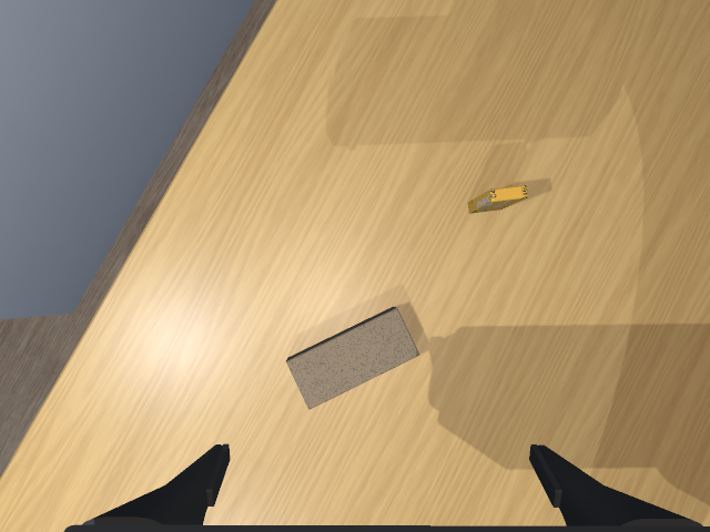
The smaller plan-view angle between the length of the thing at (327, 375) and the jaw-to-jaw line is 25 deg.
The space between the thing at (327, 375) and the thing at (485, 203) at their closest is 0.091 metres.
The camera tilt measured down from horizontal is 85 deg.
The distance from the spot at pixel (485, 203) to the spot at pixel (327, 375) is 0.159 metres.
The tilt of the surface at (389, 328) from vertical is 90 deg.
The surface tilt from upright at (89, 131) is 0 deg.
